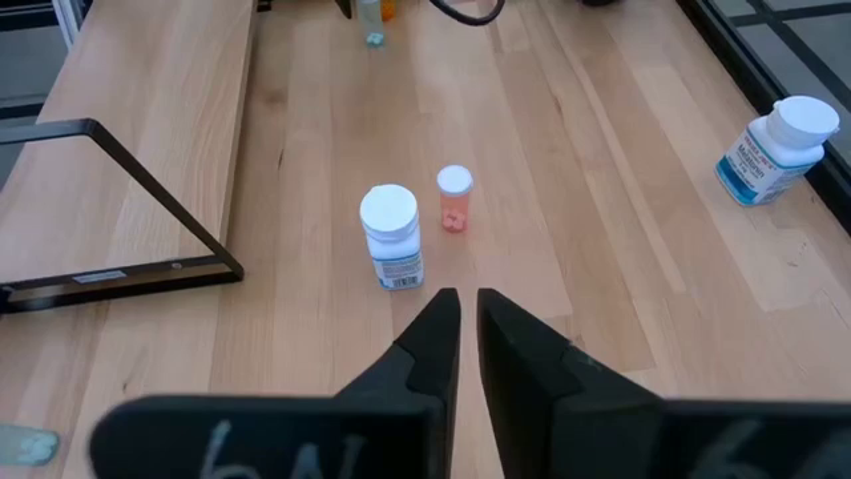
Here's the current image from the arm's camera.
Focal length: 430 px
How would the fingertips need to move, in inches along the camera axes x right, y down, z forward, to reach the printed label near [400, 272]? Give x, y, z.
-1.1, 0.3, 8.3
